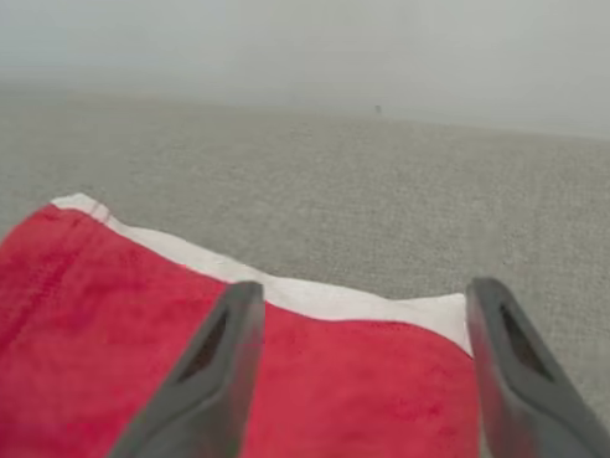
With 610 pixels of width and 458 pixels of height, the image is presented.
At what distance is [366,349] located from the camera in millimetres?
192

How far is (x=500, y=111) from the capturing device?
1.688 feet

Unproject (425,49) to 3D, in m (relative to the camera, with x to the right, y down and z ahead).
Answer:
(0.101, -0.149, 0.508)

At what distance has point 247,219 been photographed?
31.3cm

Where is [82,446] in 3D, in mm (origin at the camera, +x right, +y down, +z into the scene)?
(-65, 64, 183)

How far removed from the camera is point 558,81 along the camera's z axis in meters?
0.480

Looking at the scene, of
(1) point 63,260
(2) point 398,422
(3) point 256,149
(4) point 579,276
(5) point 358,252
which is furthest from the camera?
(3) point 256,149

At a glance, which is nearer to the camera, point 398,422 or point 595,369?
point 398,422

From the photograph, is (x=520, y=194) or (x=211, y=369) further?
(x=520, y=194)

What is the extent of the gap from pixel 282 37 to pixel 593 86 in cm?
26.7

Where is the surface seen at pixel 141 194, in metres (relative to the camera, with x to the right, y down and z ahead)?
(-0.086, -0.018, 0.344)

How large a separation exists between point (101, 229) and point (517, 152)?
227 mm

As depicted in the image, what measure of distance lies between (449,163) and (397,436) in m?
0.200

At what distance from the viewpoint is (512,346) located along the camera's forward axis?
91mm

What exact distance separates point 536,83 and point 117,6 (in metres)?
0.383

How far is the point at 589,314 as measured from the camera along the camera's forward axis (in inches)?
9.12

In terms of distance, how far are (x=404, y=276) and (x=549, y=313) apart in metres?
0.064

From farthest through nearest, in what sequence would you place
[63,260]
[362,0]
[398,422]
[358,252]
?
[362,0] > [358,252] > [63,260] > [398,422]

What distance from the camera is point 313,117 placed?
0.408 meters

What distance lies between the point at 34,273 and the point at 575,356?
0.193 metres

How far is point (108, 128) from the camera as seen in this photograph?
0.408m

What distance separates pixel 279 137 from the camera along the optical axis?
1.260 ft

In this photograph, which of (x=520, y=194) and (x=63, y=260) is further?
(x=520, y=194)
